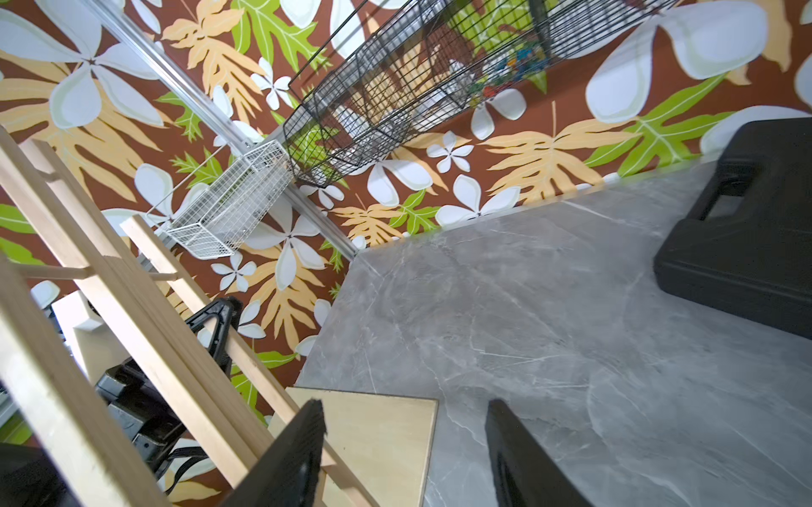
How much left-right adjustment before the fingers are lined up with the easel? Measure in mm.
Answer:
Compared with the fingertips, the easel sits off to the side by 117 mm left.
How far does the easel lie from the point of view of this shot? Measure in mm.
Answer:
Relative to the camera, the easel sits at a depth of 107 mm.
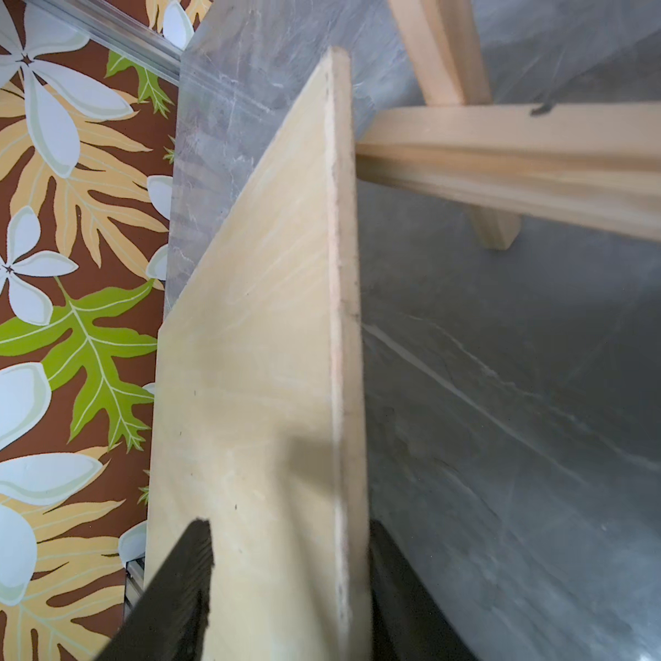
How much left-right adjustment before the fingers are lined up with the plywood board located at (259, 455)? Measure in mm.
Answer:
Compared with the fingertips, the plywood board located at (259, 455) sits off to the side by 10 mm left.
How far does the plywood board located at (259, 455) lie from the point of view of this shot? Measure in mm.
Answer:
Relative to the camera, the plywood board located at (259, 455) sits at a depth of 133 mm.
